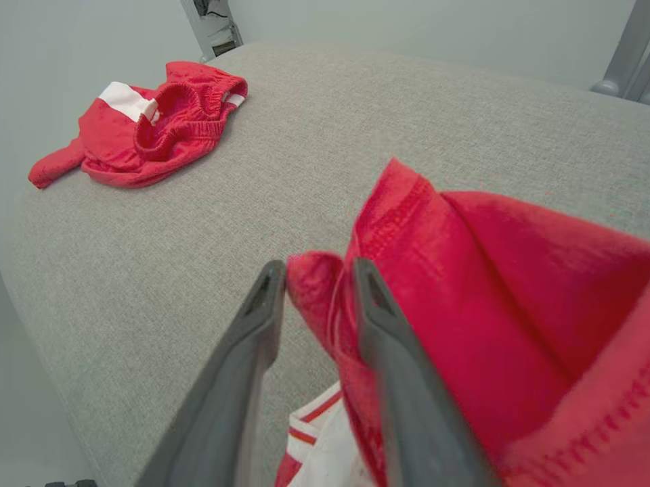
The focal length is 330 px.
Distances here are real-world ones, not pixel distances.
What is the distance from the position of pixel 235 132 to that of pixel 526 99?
0.934ft

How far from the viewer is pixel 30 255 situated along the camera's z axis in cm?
32.8

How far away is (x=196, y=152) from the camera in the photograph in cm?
32.2

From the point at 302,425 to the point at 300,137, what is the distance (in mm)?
248

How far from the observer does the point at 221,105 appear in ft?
1.170

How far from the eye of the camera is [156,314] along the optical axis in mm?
242

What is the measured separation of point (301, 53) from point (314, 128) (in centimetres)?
20.8

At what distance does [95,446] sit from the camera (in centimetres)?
21.0

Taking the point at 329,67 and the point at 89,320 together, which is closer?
the point at 89,320

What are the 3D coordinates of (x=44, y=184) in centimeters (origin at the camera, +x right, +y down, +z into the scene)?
(-34.6, -7.2, 38.5)

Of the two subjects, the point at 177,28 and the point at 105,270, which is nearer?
the point at 105,270

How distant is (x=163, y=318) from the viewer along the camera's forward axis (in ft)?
0.783

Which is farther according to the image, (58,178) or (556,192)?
(58,178)

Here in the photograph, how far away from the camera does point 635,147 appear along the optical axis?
25.3 centimetres

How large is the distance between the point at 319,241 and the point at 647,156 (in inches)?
9.69

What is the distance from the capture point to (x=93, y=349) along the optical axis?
245 mm

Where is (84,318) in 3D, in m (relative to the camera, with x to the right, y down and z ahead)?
(-0.200, 0.062, 0.263)
